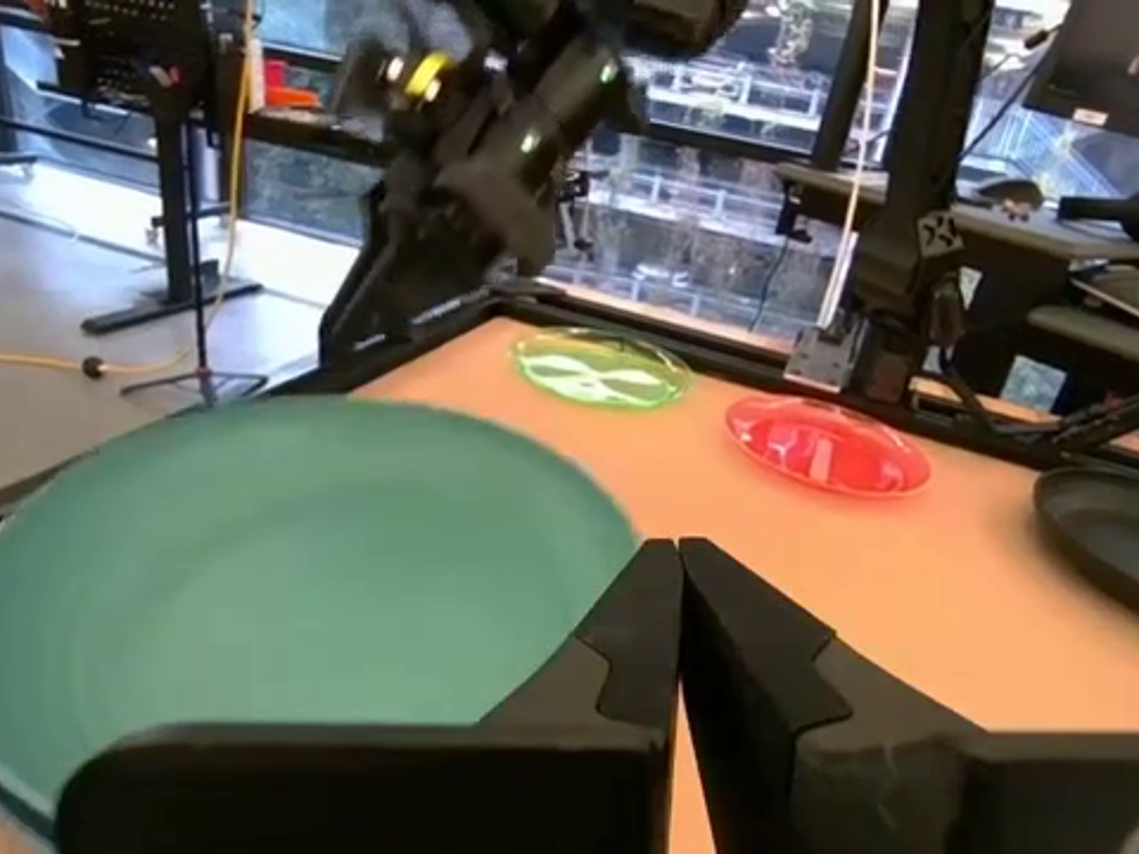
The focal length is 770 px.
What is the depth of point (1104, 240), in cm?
96.9
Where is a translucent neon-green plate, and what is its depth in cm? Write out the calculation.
Pixel: (601, 368)
Edges: (512, 351), (687, 386)
Span in the image = √((687 - 512)² + (386 - 351)²) = 178 px
Actual span ≈ 14.8 cm
Distance from the camera = focal length × actual span / span in the image = 770 × 14.8 / 178 = 64.0 cm
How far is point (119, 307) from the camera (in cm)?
270.4
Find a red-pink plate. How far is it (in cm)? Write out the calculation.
Pixel: (812, 440)
Edges: (726, 413), (929, 481)
Span in the image = √((929 - 726)² + (481 - 413)²) = 214 px
Actual span ≈ 15.3 cm
Distance from the camera = focal length × actual span / span in the image = 770 × 15.3 / 214 = 55.1 cm
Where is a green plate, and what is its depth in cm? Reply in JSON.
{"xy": [326, 558], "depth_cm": 35.4}
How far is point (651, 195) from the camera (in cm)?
317.8
